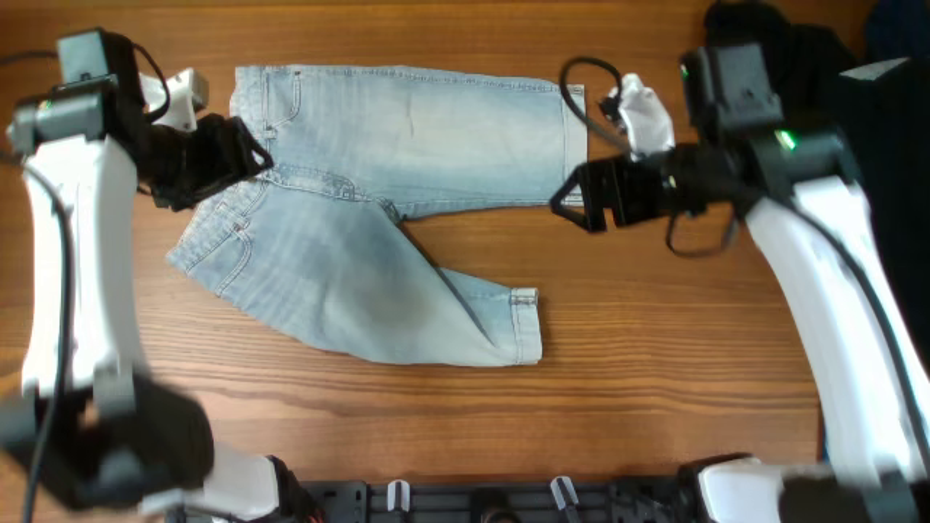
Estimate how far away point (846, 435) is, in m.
0.41
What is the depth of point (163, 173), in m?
0.62
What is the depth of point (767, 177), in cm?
45.0
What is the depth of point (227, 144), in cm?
66.1
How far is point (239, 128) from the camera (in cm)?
68.7
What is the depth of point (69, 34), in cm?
56.5
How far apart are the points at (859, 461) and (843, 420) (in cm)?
2.6
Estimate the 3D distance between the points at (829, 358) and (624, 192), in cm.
23.3
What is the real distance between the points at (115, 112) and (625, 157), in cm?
42.8
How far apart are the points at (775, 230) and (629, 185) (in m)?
0.17
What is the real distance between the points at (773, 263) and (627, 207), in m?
0.16
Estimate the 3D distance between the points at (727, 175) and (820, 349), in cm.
13.3
